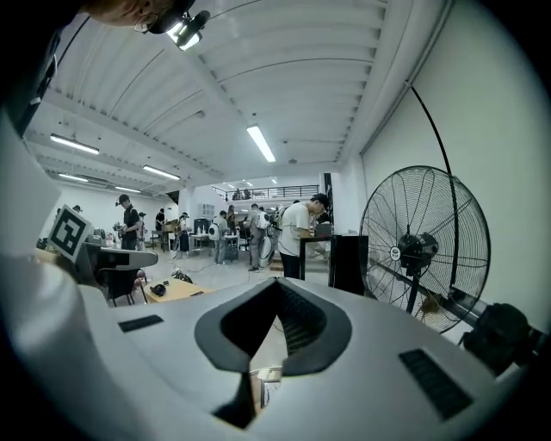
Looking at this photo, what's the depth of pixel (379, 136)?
The depth is 5.3 feet.
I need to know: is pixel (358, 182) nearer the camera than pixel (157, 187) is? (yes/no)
yes
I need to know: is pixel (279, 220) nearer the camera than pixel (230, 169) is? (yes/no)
yes
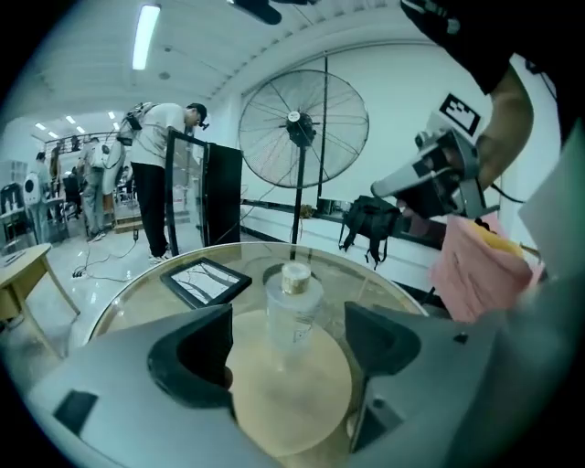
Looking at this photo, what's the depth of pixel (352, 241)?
The depth is 3.8 feet.
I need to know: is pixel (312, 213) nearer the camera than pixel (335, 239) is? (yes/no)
no
